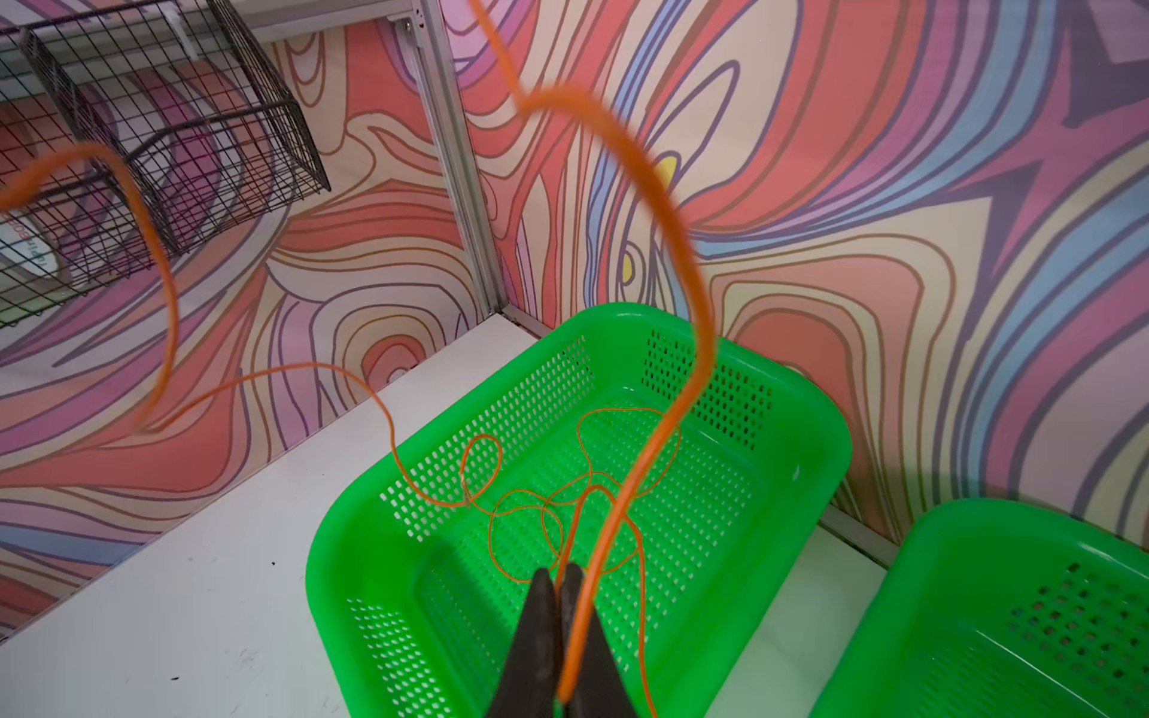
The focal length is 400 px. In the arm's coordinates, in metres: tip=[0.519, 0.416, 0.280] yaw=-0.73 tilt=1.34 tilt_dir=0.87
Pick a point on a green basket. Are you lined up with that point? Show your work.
Green basket: at (416, 607)
Where the gripper would land, going straight down: below the picture
Gap right in the picture ≈ -0.145 m
Gap up in the picture ≈ 0.094 m
Picture right, in the arm's axes = (cos(yaw), sin(yaw)) = (cos(-0.73), sin(-0.73)) = (0.745, -0.667)
Picture up, in the arm's axes = (-sin(yaw), cos(yaw)) = (0.667, 0.745)
Move = gap right × picture right + gap up × picture up = -0.145 × (0.745, -0.667) + 0.094 × (0.667, 0.745) = (-0.045, 0.167) m
New position = tip + move = (0.519, 0.416) + (-0.045, 0.167) = (0.474, 0.583) m
Length of the move = √((-0.045)² + 0.167²) = 0.173 m
Lined up (within 0.02 m)? 0.173 ≥ 0.02, so no
